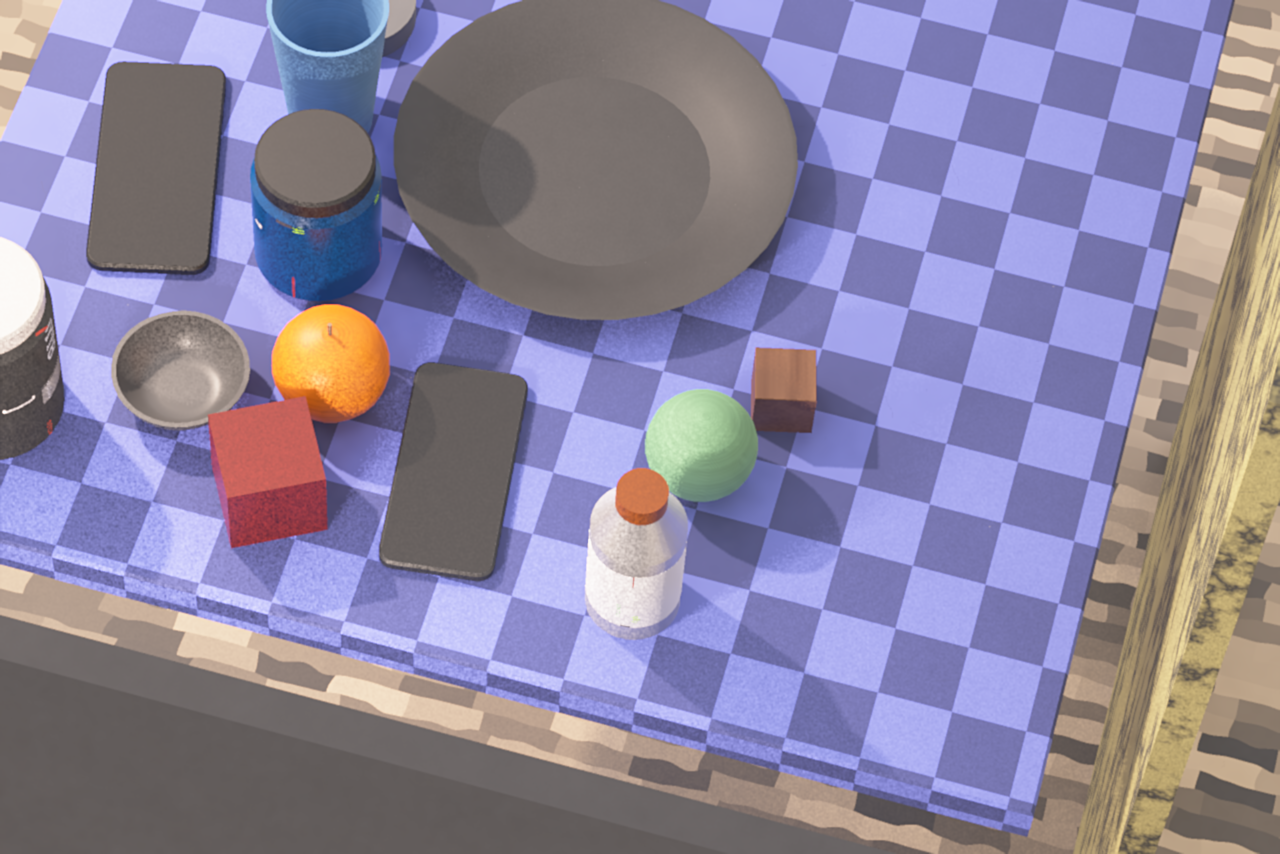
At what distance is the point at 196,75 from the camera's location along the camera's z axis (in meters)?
2.562

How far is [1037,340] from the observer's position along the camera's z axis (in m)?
2.496

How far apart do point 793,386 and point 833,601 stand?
0.133 m

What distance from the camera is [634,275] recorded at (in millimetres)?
2498

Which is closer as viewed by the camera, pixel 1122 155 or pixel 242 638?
pixel 1122 155

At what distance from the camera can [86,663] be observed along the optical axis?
1.718 metres

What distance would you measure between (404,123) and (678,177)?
17.4 cm

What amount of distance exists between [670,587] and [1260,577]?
3.618 feet

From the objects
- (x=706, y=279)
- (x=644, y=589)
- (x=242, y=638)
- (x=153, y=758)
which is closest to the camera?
(x=153, y=758)

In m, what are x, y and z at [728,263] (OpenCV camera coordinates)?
(0.054, -0.100, 2.491)

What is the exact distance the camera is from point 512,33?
257.9 centimetres

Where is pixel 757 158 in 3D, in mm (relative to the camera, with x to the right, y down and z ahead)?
(73, -168, 2540)

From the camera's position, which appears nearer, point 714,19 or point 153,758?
point 153,758

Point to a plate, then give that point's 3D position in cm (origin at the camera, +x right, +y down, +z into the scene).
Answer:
(595, 156), at (-2.8, -16.9, 254.8)

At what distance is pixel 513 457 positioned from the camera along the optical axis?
242.5 cm

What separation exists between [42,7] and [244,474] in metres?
1.316

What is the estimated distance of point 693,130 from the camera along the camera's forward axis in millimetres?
2563

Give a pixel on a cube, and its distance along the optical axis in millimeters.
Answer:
[268,472], 2353 millimeters

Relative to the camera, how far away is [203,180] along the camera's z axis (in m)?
2.520
